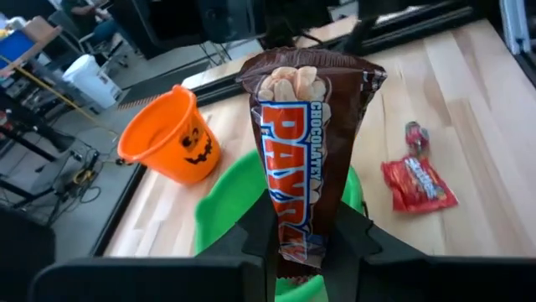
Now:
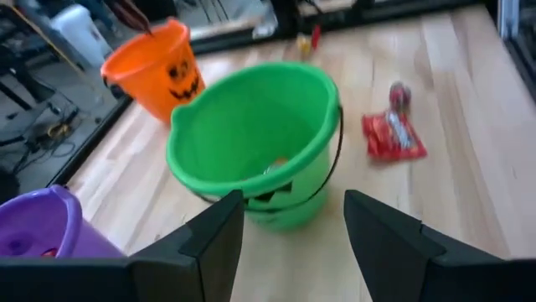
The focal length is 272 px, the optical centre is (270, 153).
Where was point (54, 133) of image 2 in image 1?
[80, 180]
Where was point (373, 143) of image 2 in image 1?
[398, 194]
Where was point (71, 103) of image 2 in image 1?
[91, 148]
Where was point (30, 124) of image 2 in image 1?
[57, 175]
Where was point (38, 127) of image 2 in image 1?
[64, 176]
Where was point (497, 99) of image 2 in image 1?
[521, 128]
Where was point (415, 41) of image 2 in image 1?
[422, 67]
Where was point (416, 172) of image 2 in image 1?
[449, 223]
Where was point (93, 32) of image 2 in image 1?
[101, 76]
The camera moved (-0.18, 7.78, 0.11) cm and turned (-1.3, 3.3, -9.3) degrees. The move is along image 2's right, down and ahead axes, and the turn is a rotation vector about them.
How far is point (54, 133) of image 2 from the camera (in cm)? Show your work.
In image 1: (80, 180)
Lens distortion: small
With the camera's turn undone = (80, 180) rotated by (1.3, -3.3, 9.3) degrees = (54, 141)
Disparity in y = 141 - 133 = 8 px, too small to triangulate
Depth by eye ≈ 262.6 cm
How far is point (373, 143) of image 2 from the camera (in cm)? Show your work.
In image 1: (398, 194)
Lens distortion: small
With the camera's turn undone = (398, 194) rotated by (1.3, -3.3, 9.3) degrees = (371, 205)
Disparity in y = 205 - 143 = 62 px
Pixels from centre = 205 - 153 = 52 px
Depth = (focal length × move down - pixels from centre × move ahead) / disparity = (272 × 7.78 - 52 × 0.11) / 62 = (2116.16 - 5.72) / 62 = 2110.44 / 62 = 34.0 cm
